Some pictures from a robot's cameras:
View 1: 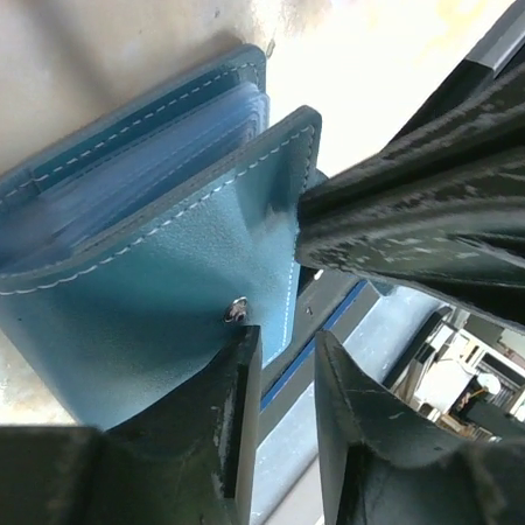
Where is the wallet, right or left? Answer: left
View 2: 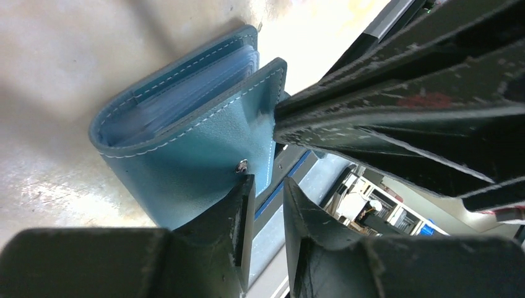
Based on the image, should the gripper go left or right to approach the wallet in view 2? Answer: left
